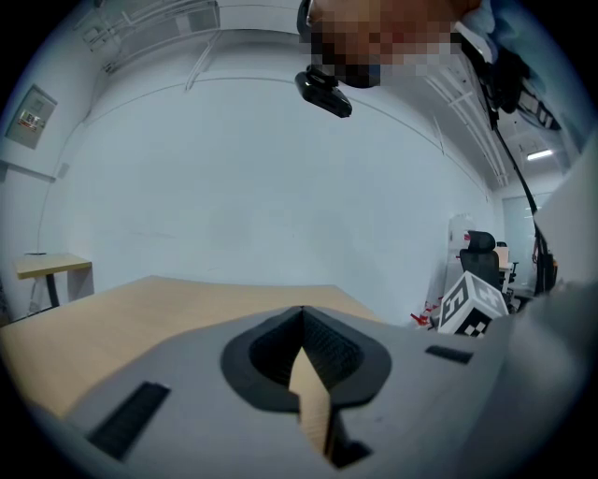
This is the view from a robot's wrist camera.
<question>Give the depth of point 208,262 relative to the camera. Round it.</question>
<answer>23 in</answer>
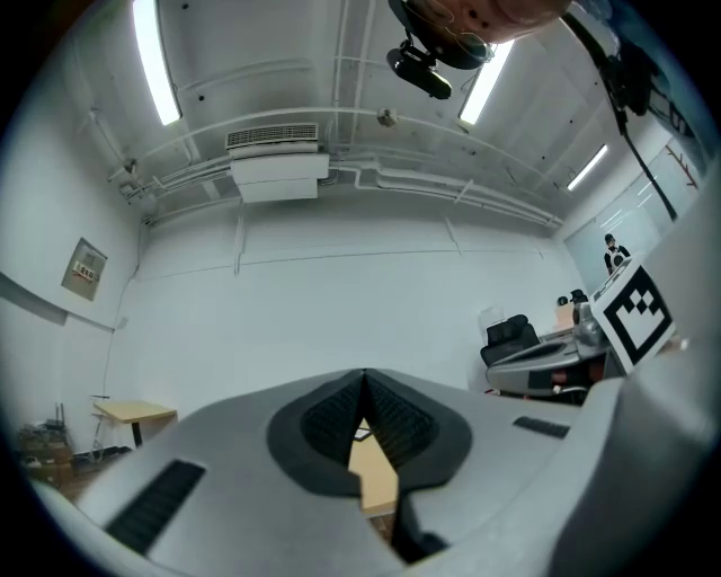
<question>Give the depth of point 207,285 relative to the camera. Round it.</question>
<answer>47 in</answer>
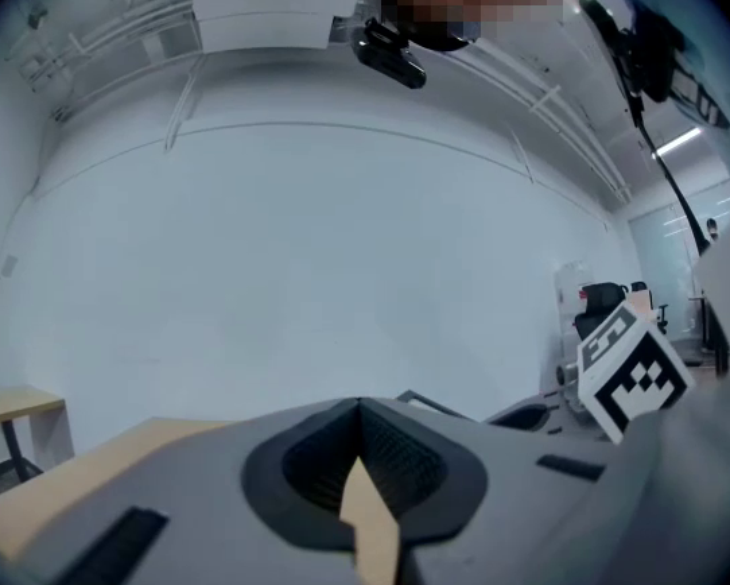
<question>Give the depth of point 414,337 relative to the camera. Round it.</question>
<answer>30 in</answer>
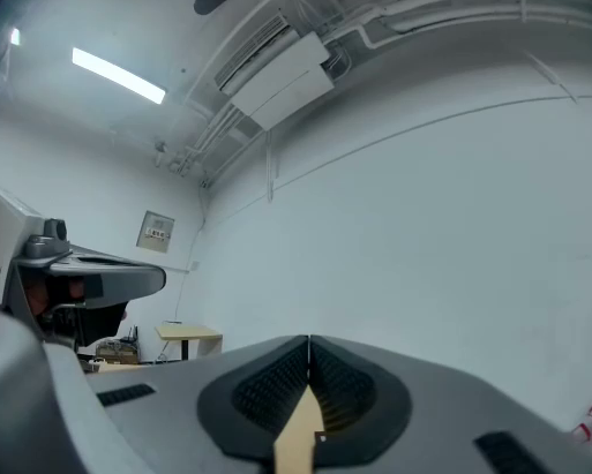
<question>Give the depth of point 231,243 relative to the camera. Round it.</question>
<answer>64 in</answer>
